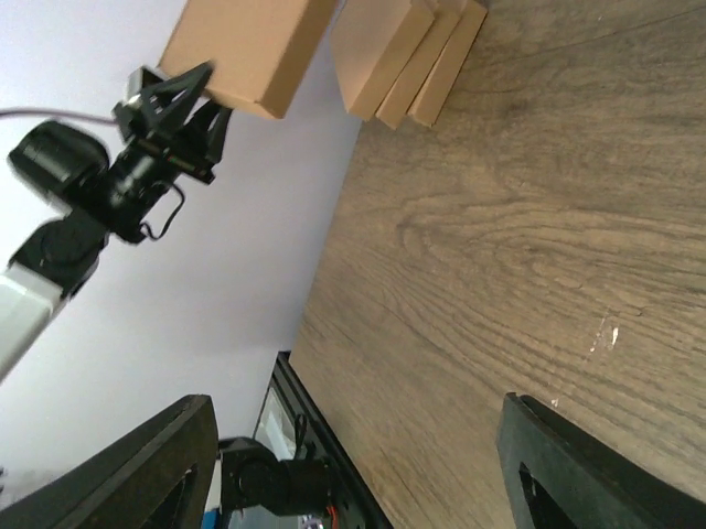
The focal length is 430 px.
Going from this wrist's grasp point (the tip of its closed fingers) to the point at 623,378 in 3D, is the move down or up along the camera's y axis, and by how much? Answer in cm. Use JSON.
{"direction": "down", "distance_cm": 3.7}

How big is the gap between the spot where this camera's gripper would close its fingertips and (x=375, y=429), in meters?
0.417

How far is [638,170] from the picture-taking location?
28.6 cm

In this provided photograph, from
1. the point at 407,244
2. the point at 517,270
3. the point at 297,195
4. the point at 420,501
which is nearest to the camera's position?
the point at 517,270

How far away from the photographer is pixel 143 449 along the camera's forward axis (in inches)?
2.71

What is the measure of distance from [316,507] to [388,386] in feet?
0.574

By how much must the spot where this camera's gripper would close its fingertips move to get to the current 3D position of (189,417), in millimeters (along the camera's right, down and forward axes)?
(-34, -4, -10)

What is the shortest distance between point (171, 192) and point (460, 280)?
0.476 m

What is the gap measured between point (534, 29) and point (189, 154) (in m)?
0.356

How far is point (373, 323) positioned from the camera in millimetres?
535

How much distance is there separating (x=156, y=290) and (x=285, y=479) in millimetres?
376

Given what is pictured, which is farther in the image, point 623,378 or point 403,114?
point 403,114

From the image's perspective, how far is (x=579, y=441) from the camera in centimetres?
7.0

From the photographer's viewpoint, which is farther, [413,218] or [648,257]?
[413,218]

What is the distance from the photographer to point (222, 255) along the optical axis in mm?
721

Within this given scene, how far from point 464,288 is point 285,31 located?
0.275 m

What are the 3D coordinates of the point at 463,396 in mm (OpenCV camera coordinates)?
(100, 116, 379)

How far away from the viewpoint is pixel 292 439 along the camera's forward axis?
664 mm

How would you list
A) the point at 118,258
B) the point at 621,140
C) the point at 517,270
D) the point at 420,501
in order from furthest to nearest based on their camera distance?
the point at 118,258 > the point at 420,501 > the point at 517,270 > the point at 621,140

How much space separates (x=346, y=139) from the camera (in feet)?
2.483

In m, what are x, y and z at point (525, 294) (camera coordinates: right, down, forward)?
(0.140, 0.024, 0.345)

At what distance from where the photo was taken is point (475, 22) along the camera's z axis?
1.524 ft

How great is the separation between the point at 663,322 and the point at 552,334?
7.5 cm

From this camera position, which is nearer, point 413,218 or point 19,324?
point 19,324

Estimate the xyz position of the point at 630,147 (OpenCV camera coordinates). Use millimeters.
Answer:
(193, -81, 294)

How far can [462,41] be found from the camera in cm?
47.0

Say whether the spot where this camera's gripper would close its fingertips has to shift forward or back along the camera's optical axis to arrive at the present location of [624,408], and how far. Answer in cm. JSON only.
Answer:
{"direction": "forward", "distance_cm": 16.6}
